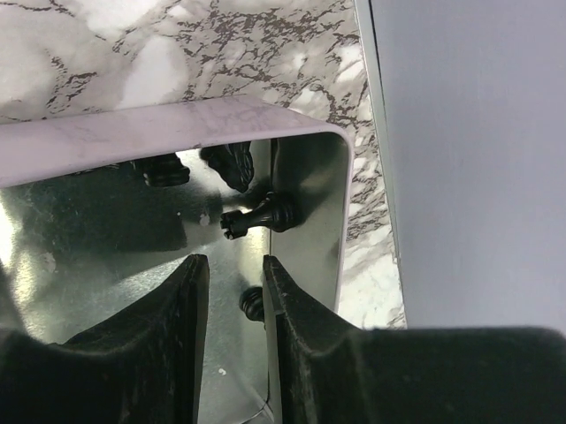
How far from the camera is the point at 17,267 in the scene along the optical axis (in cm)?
12.2

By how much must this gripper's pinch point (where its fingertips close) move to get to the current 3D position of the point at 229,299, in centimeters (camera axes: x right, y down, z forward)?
(-0.7, 2.3, 3.5)

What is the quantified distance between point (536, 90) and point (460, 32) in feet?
0.14

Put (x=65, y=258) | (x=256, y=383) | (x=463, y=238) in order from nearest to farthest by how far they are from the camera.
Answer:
(x=65, y=258) < (x=256, y=383) < (x=463, y=238)

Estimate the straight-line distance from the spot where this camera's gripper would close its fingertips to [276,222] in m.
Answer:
0.02

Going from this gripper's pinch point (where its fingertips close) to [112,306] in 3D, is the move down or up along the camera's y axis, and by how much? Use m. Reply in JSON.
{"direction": "down", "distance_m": 0.018}

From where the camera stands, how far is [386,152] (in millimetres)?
274

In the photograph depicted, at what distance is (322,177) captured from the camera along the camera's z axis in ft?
0.44

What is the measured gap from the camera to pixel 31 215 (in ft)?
0.39

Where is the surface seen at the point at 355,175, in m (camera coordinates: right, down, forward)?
(0.036, -0.018, 0.196)

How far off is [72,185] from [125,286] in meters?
0.05

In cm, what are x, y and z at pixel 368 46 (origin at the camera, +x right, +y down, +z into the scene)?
(4.9, -9.6, 22.8)

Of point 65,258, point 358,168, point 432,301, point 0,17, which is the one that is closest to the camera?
point 0,17

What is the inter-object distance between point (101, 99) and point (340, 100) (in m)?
0.10

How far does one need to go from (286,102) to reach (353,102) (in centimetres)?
3.6

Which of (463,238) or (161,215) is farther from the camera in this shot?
(463,238)

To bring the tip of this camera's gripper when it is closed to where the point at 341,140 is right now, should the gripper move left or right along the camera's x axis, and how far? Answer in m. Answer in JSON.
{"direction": "right", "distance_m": 0.036}

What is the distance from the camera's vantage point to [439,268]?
11.80 inches

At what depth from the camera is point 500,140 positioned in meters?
0.20

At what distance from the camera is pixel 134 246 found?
0.474 feet

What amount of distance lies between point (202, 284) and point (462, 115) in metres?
0.16

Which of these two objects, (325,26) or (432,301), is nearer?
(325,26)

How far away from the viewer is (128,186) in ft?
0.44

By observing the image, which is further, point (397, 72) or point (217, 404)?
point (397, 72)

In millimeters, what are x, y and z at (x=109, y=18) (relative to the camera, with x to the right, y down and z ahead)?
(-52, -58, 111)

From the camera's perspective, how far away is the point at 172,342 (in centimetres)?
8.0

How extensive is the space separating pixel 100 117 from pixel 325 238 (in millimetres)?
85
